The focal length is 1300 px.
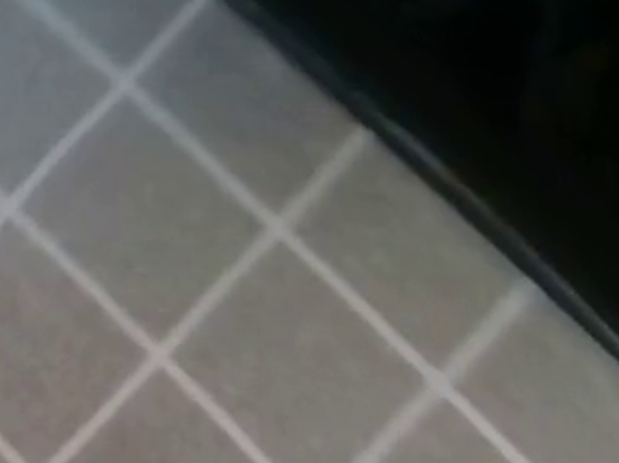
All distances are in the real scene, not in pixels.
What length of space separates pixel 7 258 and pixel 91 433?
0.143ft

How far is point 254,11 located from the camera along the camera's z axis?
267 mm

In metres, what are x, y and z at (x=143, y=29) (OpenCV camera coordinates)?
(-0.037, -0.045, 0.295)

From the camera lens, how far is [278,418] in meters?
0.279

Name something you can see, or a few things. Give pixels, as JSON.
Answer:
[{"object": "glasses", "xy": [542, 46]}]

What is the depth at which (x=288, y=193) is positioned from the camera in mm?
284

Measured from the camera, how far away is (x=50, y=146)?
296 mm

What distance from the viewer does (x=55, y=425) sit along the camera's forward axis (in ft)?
0.945

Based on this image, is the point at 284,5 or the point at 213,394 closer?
the point at 284,5

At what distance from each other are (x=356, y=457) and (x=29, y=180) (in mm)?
96

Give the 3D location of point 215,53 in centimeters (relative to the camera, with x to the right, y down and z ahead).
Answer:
(-2.1, -4.0, 29.1)

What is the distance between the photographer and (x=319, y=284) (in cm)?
28.1

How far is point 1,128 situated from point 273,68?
0.209 ft

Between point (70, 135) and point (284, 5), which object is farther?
point (70, 135)

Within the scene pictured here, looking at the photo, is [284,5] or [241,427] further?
[241,427]

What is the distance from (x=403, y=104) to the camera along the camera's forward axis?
0.250 m

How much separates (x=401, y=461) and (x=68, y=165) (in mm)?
99

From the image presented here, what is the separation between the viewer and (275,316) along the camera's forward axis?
28.2 centimetres
